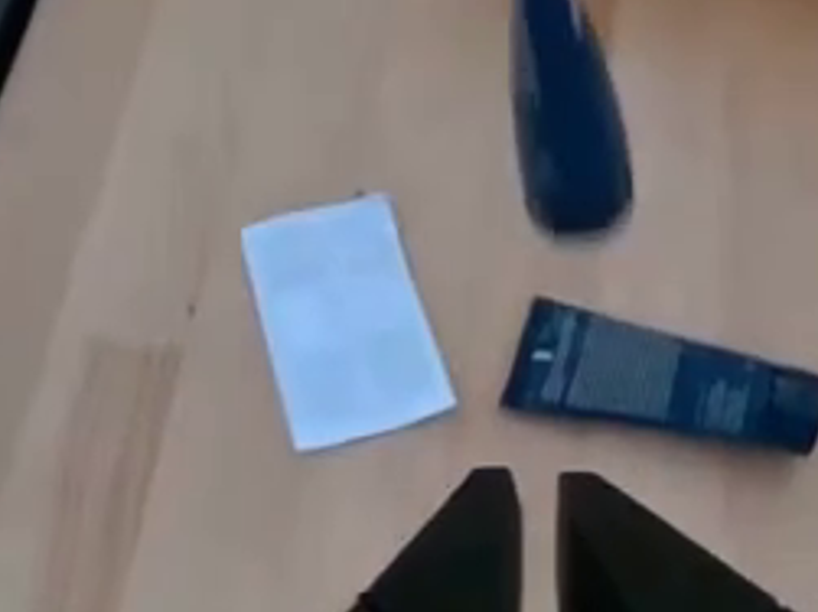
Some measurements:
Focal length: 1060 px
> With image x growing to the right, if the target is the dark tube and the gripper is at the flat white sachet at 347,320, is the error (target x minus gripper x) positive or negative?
positive
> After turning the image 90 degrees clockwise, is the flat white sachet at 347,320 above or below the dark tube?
above
